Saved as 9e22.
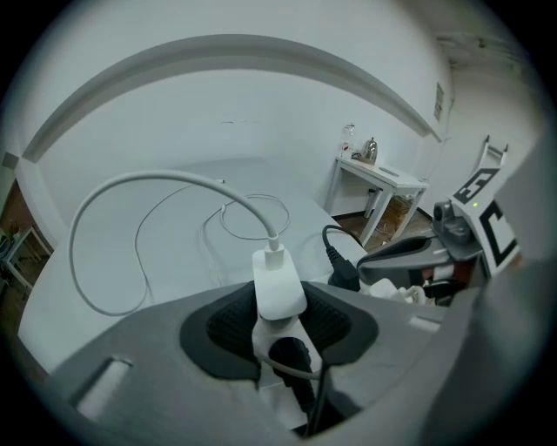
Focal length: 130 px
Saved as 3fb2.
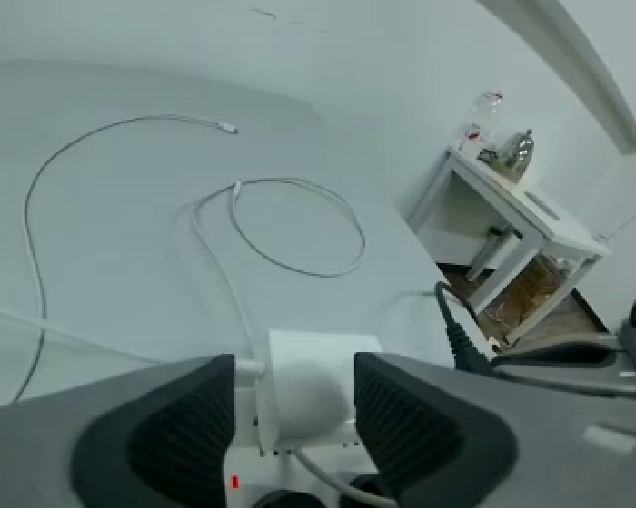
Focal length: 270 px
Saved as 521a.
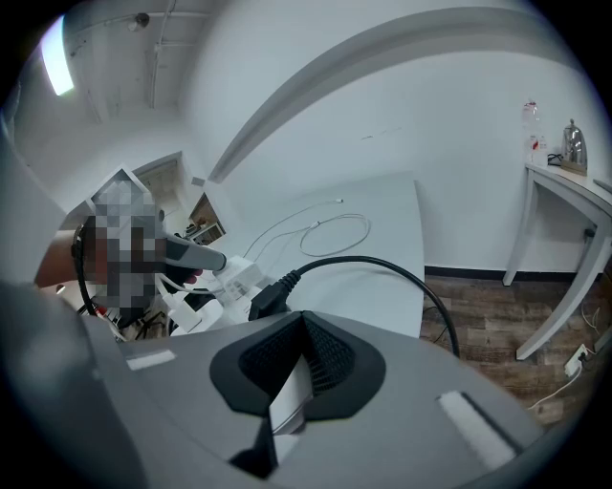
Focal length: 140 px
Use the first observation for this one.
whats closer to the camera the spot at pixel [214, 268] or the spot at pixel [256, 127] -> spot at pixel [214, 268]
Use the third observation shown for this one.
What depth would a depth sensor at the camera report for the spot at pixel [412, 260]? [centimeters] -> 15.7
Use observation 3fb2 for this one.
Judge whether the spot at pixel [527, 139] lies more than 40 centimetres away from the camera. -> Yes.
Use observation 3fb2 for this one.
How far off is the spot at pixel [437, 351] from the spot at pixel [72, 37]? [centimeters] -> 118.5
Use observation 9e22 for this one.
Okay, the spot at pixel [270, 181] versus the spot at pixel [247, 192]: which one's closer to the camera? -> spot at pixel [247, 192]
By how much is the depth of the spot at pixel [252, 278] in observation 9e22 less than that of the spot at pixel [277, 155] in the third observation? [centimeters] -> 96.9
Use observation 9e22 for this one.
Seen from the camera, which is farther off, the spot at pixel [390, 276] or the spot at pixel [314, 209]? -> spot at pixel [314, 209]
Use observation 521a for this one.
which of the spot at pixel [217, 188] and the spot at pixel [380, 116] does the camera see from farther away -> spot at pixel [217, 188]
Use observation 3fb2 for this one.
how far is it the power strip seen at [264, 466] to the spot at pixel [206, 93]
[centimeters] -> 72.5
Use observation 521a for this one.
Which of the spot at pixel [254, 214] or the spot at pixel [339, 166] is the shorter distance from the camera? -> spot at pixel [339, 166]
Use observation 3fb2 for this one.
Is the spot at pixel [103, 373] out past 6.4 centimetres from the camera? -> Yes.
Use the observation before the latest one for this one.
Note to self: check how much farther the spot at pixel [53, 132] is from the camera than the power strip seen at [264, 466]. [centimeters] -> 13.2
